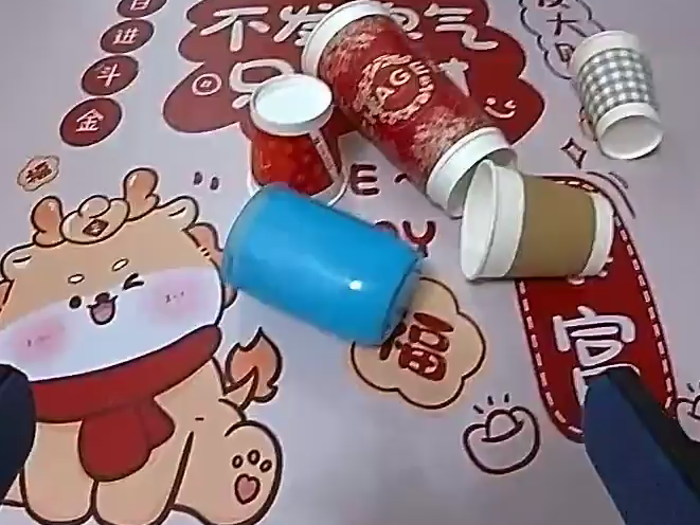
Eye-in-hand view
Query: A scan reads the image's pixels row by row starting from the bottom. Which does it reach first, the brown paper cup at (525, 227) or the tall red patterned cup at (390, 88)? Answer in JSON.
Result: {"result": "the brown paper cup"}
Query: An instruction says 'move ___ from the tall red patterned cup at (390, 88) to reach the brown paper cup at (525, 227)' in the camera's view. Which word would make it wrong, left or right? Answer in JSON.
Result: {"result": "left"}
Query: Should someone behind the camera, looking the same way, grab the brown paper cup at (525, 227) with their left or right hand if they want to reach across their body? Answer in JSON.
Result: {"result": "left"}
